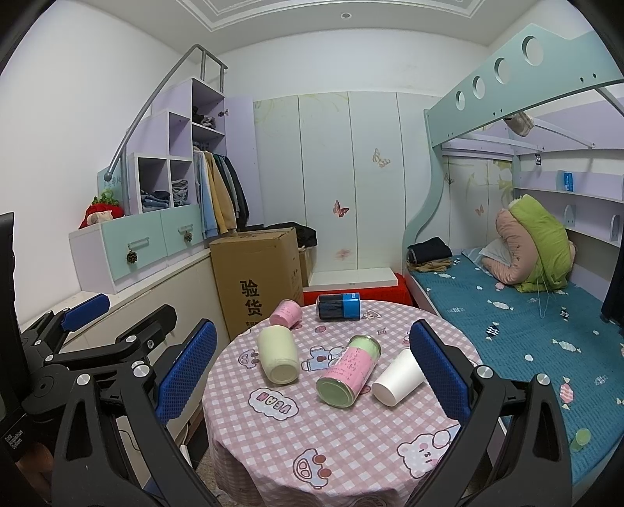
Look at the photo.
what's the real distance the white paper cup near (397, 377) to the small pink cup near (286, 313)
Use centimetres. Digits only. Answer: 32.7
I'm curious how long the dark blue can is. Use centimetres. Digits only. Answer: 11.0
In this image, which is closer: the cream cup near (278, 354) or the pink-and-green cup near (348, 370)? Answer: pink-and-green cup
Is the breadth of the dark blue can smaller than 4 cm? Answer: no
